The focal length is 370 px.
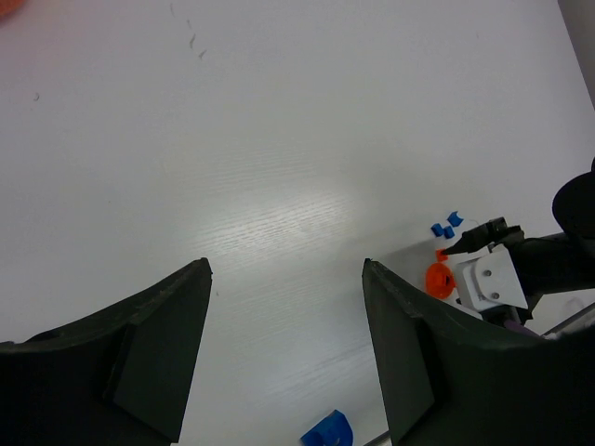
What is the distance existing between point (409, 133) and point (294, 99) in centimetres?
17.4

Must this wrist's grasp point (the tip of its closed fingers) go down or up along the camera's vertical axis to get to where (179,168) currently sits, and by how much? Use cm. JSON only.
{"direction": "up", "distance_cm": 7.4}

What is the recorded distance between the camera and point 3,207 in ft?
1.00

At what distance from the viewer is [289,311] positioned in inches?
15.43

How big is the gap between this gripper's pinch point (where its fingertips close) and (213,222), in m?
0.24

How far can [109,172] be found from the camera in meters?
0.34

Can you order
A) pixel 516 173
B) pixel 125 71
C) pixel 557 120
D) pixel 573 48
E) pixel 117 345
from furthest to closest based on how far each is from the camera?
pixel 573 48
pixel 557 120
pixel 516 173
pixel 125 71
pixel 117 345

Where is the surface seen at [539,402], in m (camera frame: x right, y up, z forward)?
(0.030, -0.023, 0.045)

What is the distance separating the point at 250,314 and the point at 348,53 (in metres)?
0.36

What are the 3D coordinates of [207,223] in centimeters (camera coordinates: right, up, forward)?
(-9.5, 0.0, 37.3)

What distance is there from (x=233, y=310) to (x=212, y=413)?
97mm

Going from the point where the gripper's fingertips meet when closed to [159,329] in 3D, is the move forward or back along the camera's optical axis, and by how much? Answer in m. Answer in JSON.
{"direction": "back", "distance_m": 0.050}

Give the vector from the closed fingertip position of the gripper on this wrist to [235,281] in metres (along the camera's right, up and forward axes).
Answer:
(-0.060, -0.041, 0.225)

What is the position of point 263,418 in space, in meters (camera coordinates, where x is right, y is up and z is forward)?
(-0.038, -0.195, 0.362)

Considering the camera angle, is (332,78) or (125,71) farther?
(332,78)

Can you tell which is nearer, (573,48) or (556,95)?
(556,95)

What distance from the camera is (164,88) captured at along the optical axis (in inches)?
14.87

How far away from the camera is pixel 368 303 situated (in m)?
0.14

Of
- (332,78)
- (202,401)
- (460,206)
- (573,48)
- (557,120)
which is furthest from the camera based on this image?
(573,48)

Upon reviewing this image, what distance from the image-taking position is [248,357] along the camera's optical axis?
0.37 m

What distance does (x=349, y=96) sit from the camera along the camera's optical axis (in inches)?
18.63

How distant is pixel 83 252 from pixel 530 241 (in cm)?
42.3

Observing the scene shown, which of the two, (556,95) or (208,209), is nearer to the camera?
(208,209)

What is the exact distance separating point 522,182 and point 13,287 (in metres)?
0.67

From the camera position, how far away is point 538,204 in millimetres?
593

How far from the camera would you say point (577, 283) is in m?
0.32

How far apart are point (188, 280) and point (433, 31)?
59.4cm
